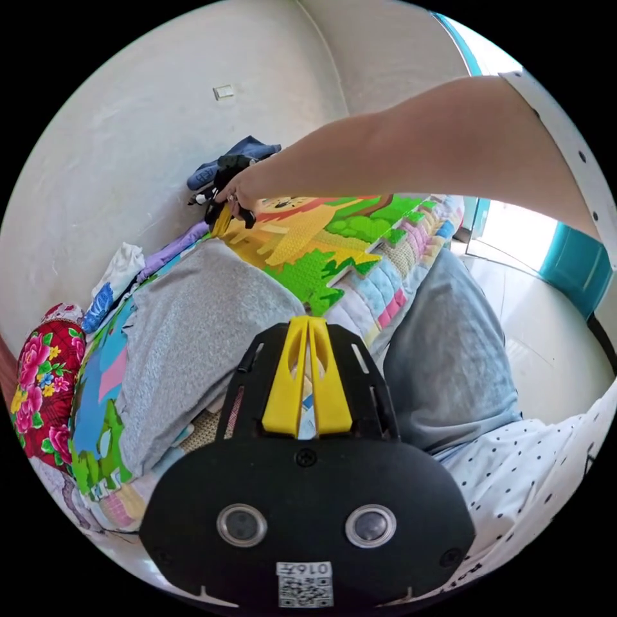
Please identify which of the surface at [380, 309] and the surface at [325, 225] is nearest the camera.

the surface at [380, 309]

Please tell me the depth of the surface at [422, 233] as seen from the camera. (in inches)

roughly 12.3 inches

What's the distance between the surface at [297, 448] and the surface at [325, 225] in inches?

roughly 15.1 inches

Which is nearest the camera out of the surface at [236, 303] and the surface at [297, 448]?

the surface at [297, 448]

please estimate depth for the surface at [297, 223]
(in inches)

roughly 15.6 inches

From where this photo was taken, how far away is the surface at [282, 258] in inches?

roughly 12.6 inches

